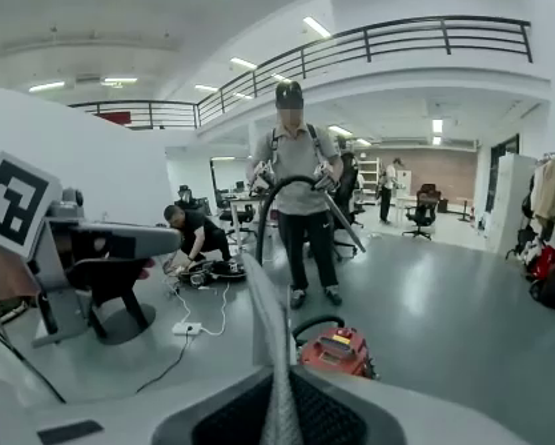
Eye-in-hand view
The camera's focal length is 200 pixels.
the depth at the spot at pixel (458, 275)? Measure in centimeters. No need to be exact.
171 cm
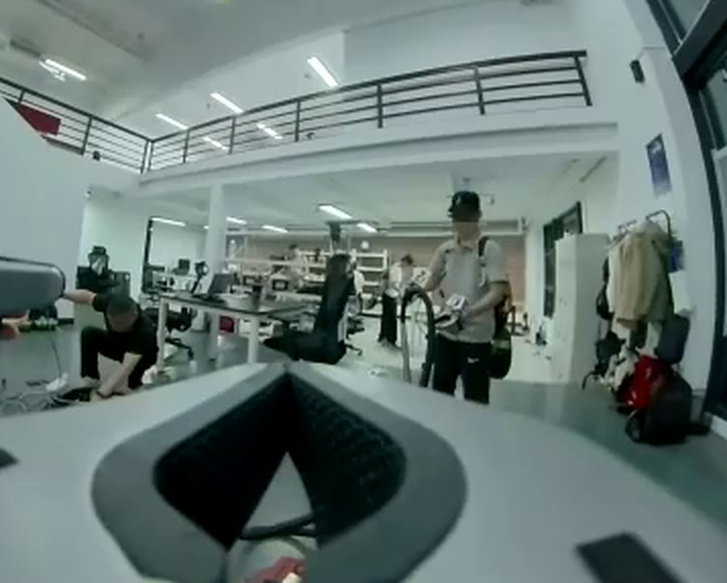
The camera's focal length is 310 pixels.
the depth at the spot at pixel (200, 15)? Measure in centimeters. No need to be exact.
378 cm
